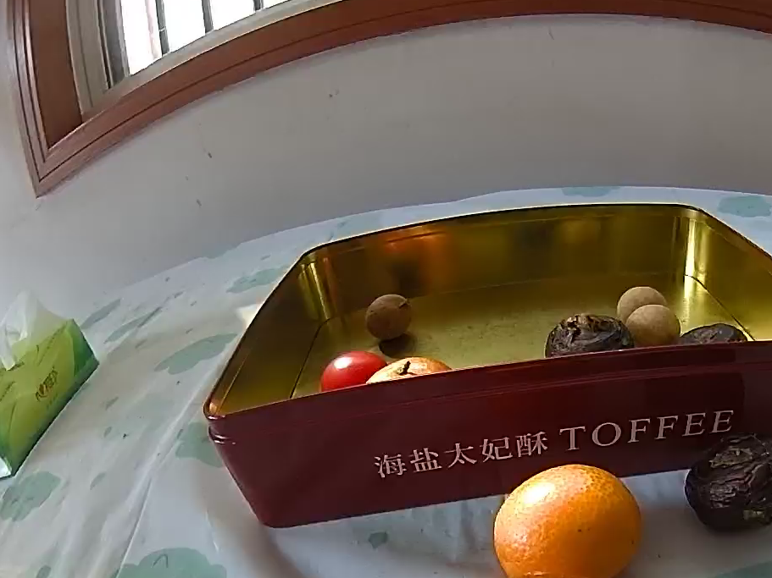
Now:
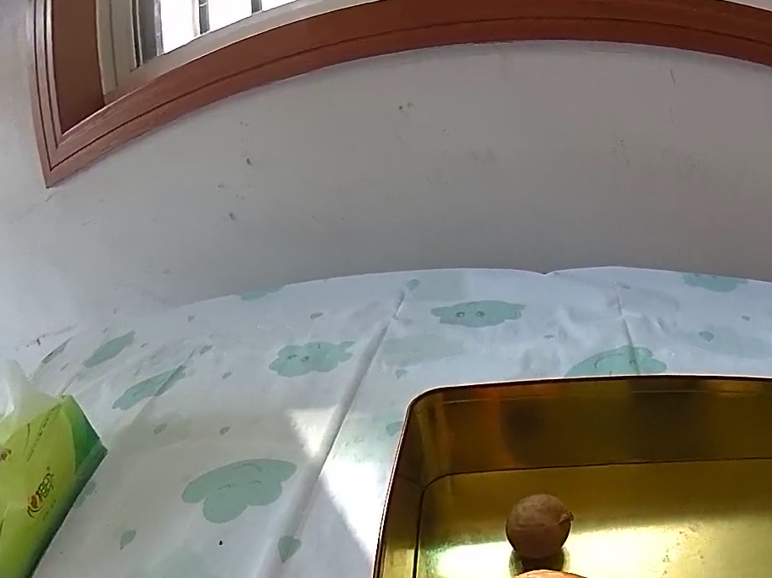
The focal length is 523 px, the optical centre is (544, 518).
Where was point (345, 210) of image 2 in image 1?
[291, 185]
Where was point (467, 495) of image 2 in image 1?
[353, 325]
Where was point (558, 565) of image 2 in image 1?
[406, 344]
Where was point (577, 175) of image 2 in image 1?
[480, 130]
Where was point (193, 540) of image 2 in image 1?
[158, 387]
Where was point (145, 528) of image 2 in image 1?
[124, 393]
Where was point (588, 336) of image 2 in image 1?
hidden
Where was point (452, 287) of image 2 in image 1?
[371, 222]
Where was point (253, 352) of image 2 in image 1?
[214, 286]
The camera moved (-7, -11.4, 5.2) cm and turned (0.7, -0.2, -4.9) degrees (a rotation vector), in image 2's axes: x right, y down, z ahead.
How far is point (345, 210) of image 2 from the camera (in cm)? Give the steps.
Match in image 1: (291, 185)
Lens distortion: too large to triangulate
Estimated depth ~ 47.9 cm
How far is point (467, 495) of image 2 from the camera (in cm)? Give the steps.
Match in image 1: (353, 325)
Lens distortion: too large to triangulate
Estimated depth ~ 23.5 cm
